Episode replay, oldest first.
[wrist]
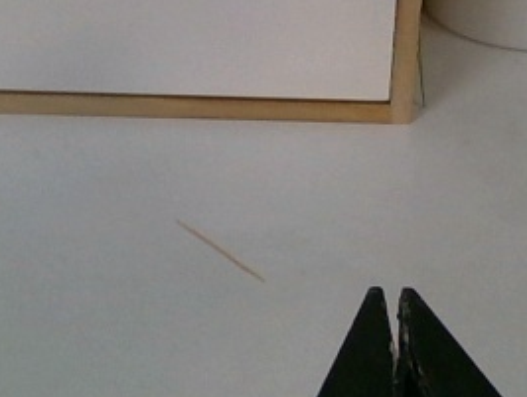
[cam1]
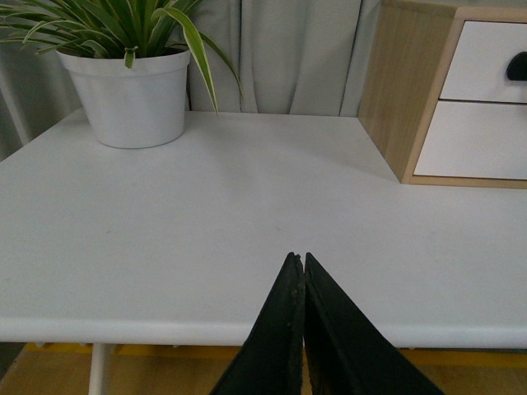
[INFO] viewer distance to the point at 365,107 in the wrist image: 0.421 m
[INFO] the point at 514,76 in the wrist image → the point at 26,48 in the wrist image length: 0.283 m
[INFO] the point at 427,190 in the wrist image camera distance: 0.378 m
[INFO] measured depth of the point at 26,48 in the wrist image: 0.418 m
